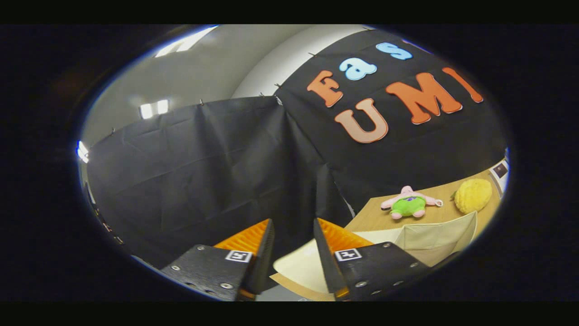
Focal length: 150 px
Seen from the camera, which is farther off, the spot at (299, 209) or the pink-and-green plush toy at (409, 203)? spot at (299, 209)
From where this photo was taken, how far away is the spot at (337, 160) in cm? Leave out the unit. 94.8
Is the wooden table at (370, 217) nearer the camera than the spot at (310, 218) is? yes
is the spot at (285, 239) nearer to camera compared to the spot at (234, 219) no
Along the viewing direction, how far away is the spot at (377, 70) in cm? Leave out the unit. 53.7
